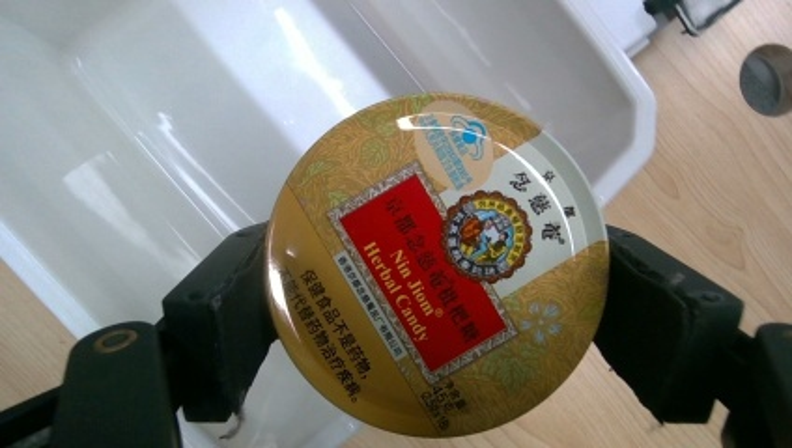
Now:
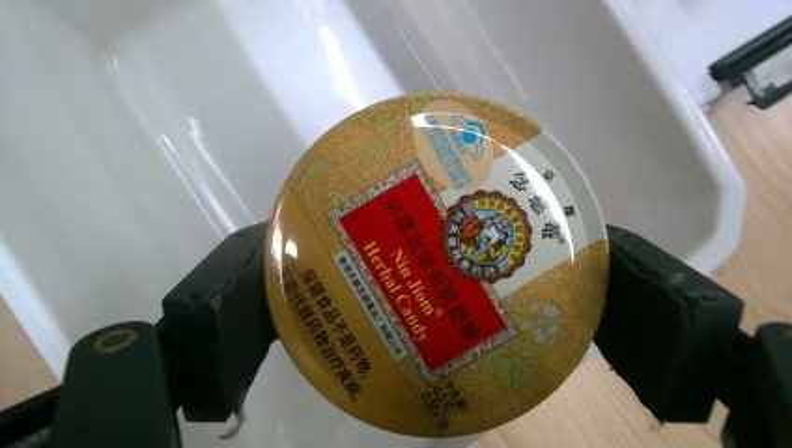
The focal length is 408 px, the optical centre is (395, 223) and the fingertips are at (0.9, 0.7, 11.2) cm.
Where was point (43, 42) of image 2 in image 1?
[4, 47]
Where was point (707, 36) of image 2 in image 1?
out of view
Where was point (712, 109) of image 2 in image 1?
[652, 42]
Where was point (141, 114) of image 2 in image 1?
[113, 114]
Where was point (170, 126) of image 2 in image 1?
[144, 123]
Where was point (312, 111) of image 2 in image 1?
[283, 100]
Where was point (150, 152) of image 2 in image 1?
[130, 150]
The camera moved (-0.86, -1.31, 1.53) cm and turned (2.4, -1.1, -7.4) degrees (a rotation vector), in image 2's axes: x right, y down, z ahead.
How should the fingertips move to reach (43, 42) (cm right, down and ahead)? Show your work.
Match in image 1: (4, 47)
Lens distortion: small, but there's too little parallax to triangulate reliably
Estimated depth ~ 18.7 cm
Right of the camera ~ -16.3 cm
Down from the camera ~ -8.4 cm
Offset = (right, down, depth) - fingertips = (-16.3, -8.4, 18.7) - (0.9, 0.7, 11.2) = (-17.2, -9.1, 7.5) cm
If I closed now, would that point be between the fingertips? no
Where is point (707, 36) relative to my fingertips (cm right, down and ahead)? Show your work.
Match in image 1: out of view, so can't triangulate
Estimated depth ~ 23.7 cm
Right of the camera ~ 18.3 cm
Down from the camera ~ -11.0 cm
Offset = (right, down, depth) - fingertips = (18.3, -11.0, 23.7) - (0.9, 0.7, 11.2) = (17.4, -11.7, 12.5) cm
If I closed now, would that point be between the fingertips? no
